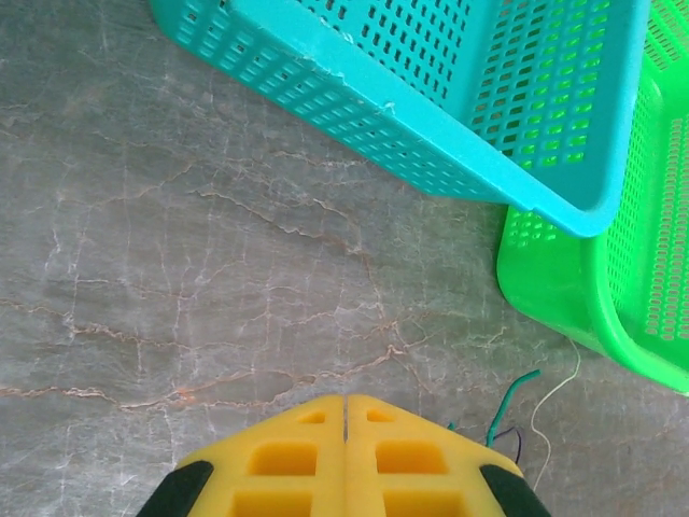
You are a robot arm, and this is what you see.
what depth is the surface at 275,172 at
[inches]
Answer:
9.2in, roughly.
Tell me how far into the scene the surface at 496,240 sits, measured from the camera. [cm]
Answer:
Depth: 32.0cm.
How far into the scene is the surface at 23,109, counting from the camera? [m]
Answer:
Looks like 0.177m.
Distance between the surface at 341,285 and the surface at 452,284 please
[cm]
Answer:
Roughly 8.9cm.
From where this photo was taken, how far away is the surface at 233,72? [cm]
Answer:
20.9cm from the camera.
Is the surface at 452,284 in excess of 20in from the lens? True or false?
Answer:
False
